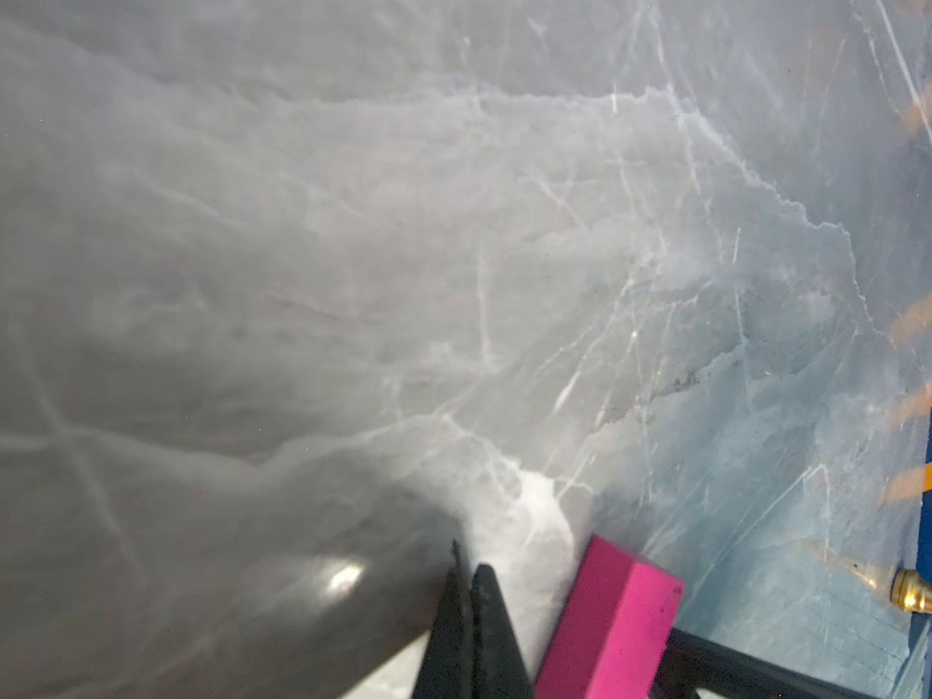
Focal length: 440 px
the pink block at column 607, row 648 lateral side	Right
